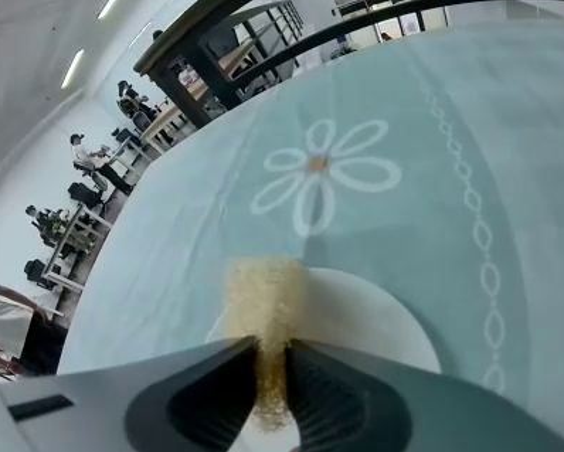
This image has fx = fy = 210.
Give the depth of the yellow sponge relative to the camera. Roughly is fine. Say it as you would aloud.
one hundred four millimetres
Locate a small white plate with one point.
(364, 315)
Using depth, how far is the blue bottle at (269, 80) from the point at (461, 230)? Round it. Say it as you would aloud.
blue bottle not found
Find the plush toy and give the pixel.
no plush toy visible
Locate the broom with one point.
not in frame
